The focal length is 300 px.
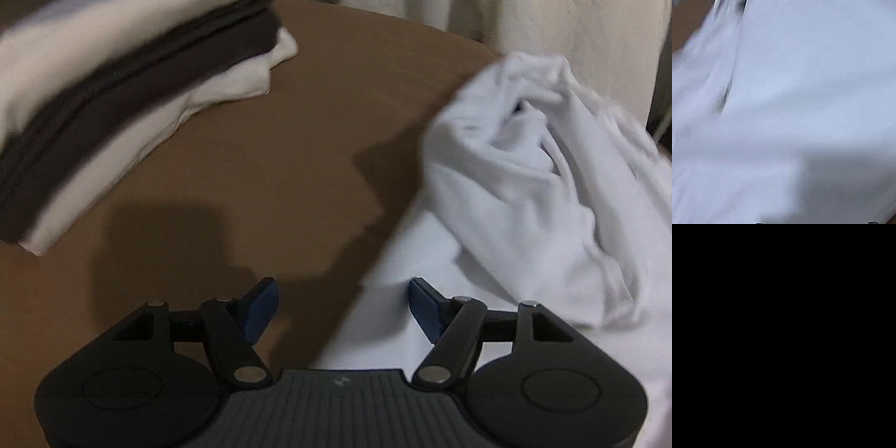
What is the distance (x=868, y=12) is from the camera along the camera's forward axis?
311 mm

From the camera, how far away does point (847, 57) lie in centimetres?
29.8

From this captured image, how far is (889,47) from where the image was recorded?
27.4 cm

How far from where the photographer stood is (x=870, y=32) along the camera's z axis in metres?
0.297

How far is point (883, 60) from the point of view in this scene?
10.66 inches
